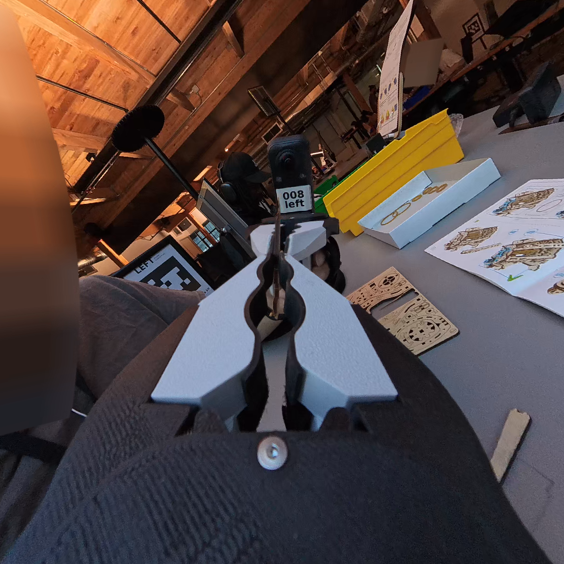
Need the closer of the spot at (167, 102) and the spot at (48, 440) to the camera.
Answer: the spot at (48, 440)
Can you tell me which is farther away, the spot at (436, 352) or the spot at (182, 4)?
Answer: the spot at (182, 4)
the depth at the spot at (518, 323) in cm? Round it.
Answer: 19 cm
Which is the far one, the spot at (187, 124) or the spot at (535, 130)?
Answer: the spot at (187, 124)
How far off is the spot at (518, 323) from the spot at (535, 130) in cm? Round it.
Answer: 42 cm
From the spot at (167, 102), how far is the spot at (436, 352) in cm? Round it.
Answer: 546 cm
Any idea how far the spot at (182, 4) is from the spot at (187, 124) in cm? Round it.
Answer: 183 cm
